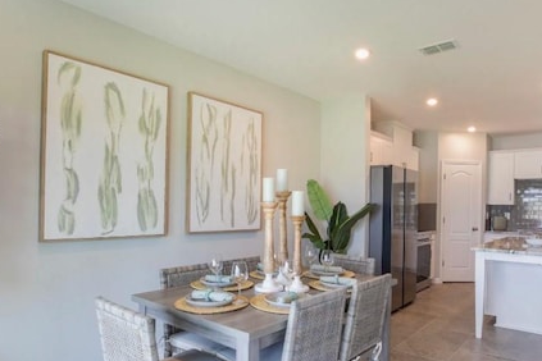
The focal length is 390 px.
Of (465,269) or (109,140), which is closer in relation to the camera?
(109,140)

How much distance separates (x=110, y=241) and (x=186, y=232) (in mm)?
666

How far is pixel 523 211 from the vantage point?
6.58 metres

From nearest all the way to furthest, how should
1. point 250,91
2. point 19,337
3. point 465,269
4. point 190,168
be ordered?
point 19,337
point 190,168
point 250,91
point 465,269

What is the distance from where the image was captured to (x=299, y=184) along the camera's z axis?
180 inches

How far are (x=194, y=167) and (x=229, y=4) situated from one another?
4.38ft

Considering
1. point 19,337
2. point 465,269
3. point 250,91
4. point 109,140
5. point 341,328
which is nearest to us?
point 341,328

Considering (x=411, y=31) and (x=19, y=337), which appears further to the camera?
(x=411, y=31)

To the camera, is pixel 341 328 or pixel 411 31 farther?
pixel 411 31

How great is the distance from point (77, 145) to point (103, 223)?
0.57 metres

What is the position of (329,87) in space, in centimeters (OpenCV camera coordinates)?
(66, -102, 437)

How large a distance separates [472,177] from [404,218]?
244cm

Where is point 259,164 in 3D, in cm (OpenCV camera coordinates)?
(-11, -15, 398)

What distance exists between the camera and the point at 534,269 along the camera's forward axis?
3.92 m

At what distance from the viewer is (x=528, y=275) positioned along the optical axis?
156 inches

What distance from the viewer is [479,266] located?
12.5 feet

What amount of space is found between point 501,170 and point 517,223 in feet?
3.24

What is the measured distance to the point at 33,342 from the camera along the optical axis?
246cm

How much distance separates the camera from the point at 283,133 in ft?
14.4

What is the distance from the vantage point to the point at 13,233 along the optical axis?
2.40m

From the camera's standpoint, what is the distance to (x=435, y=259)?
6.35 meters

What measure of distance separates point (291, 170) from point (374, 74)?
1.35 m

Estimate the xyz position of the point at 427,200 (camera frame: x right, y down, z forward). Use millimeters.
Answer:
(2628, 344, 6426)
